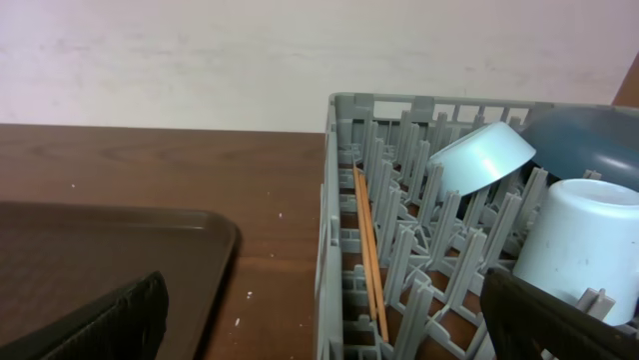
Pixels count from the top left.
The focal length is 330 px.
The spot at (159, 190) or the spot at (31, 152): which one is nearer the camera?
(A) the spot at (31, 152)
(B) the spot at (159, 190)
(B) the spot at (159, 190)
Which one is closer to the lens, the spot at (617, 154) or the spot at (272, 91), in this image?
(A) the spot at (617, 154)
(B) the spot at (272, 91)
(A) the spot at (617, 154)
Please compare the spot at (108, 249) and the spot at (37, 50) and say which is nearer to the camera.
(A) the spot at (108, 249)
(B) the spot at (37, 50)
(A) the spot at (108, 249)
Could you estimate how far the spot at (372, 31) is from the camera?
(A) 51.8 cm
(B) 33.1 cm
(A) 51.8 cm
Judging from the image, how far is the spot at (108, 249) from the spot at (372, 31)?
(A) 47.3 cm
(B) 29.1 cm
(A) 47.3 cm
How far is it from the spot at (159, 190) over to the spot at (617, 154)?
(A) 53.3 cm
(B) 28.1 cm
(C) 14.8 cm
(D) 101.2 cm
(A) 53.3 cm
